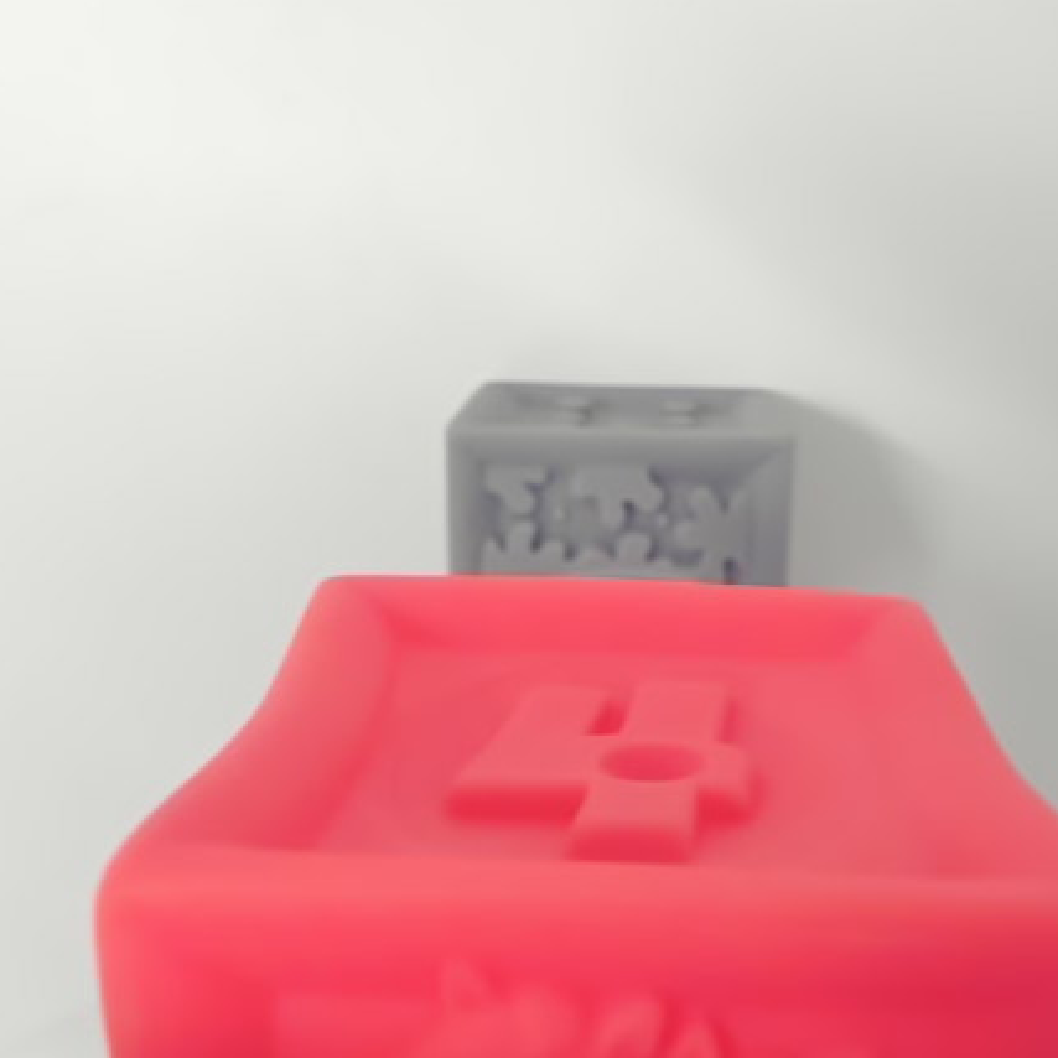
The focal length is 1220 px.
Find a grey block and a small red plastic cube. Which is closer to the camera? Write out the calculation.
Grey block: pixel (610, 481), depth ≈ 20.0 cm
Small red plastic cube: pixel (524, 940), depth ≈ 6.5 cm
Comparison: 6.5 < 20.0
Closer: small red plastic cube
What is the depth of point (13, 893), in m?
0.276
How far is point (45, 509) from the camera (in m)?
0.252
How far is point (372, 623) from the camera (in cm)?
10.1
